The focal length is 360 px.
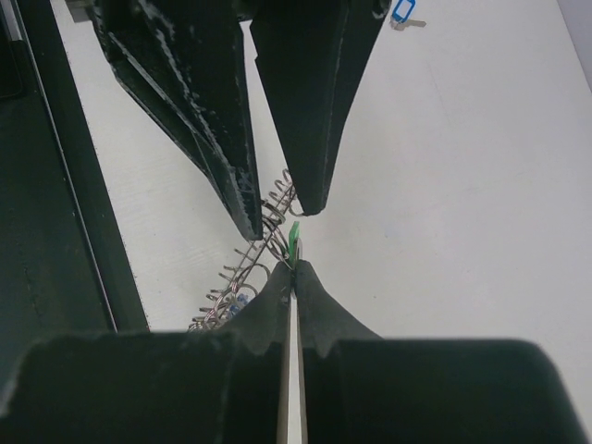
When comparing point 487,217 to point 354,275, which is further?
point 487,217

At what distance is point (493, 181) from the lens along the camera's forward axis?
0.500 m

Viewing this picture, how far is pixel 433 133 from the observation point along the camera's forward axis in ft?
1.605

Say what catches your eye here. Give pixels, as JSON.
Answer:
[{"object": "green key", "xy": [293, 236]}]

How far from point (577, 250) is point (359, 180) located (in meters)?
0.343

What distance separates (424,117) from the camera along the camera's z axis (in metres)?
0.489

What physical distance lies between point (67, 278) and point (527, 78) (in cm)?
66.8

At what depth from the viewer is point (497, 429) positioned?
29 mm

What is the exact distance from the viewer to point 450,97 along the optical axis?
501 millimetres

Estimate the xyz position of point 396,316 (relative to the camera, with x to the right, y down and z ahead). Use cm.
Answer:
(12.4, 11.3, 45.1)

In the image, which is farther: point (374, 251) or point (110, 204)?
point (374, 251)

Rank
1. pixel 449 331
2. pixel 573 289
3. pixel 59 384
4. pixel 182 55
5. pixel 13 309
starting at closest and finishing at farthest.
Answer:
pixel 59 384
pixel 182 55
pixel 13 309
pixel 449 331
pixel 573 289

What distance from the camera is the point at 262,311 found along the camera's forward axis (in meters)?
0.093

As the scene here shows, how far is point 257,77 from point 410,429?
47.1cm

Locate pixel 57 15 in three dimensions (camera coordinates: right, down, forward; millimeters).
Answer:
(-276, -244, 413)

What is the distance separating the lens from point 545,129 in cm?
52.8

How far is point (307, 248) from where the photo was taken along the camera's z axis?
43.9 cm

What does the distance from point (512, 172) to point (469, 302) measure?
0.196 meters
